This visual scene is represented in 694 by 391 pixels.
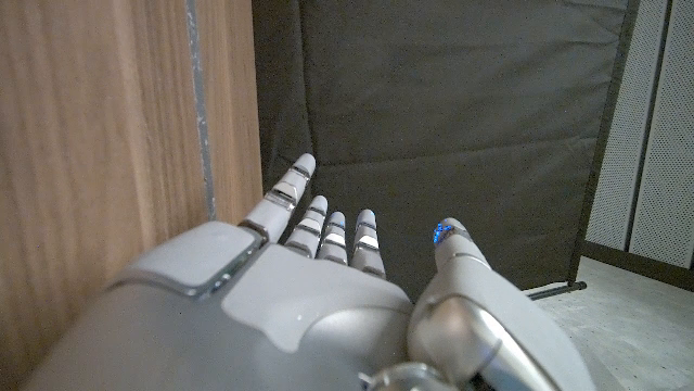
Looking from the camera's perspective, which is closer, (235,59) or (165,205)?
(165,205)

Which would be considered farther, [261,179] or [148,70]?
[261,179]

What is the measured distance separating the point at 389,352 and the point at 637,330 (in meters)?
1.084

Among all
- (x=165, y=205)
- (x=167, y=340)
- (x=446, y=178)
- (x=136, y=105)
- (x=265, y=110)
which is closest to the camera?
(x=167, y=340)

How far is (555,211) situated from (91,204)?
32.73 inches

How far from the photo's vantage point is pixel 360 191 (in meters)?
0.512

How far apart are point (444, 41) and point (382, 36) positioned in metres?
0.127

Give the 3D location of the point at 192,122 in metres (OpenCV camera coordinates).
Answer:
(-0.118, -0.056, 0.180)

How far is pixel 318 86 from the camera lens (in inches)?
17.72

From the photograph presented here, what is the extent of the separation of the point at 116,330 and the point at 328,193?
0.455 metres

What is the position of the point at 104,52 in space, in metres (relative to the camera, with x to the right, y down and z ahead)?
(-0.104, -0.059, 0.101)

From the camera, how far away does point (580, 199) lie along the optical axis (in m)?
0.637

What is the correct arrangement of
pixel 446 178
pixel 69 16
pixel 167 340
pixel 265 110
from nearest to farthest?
1. pixel 167 340
2. pixel 69 16
3. pixel 265 110
4. pixel 446 178

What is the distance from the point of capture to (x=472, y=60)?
1.623 feet

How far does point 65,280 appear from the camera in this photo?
0.268 ft

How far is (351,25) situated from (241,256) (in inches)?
19.17

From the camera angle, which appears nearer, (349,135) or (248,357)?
(248,357)

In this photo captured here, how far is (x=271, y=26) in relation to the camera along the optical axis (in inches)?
16.42

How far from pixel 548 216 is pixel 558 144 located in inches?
6.65

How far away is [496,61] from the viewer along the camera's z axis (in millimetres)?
506

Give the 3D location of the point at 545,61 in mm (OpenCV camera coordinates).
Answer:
(426, -288, 528)

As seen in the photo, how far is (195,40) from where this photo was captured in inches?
7.45

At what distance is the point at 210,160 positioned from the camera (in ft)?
0.695
